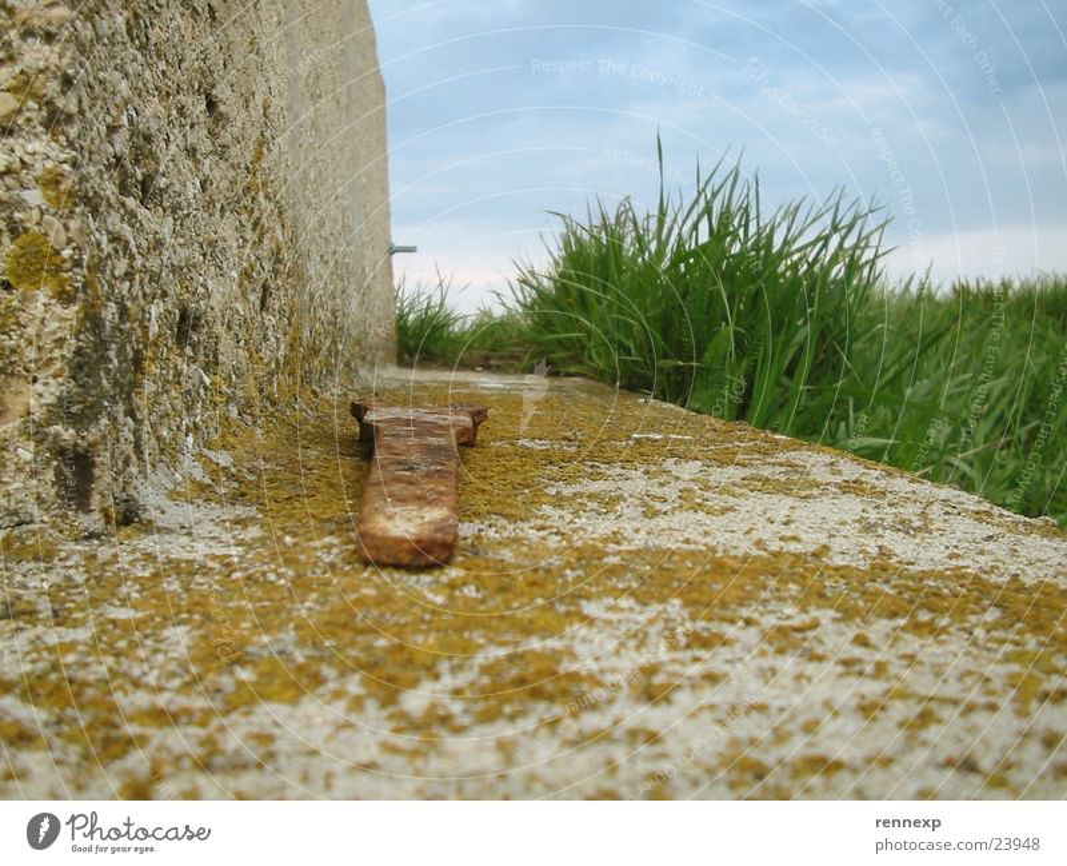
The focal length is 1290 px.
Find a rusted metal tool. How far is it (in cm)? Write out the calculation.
Position in the image: (412, 482)
Edge pixels: (399, 565), (424, 408)
Span in pixels = √((424 − 399)² + (565 − 408)²) = 159 px
Physical span ≈ 5.5 cm
Depth = focal length × physical span / span in pixels = 1290 × 5.5 / 159 = 44.6 cm
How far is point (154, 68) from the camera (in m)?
0.461
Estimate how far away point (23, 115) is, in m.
0.403
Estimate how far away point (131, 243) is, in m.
0.443
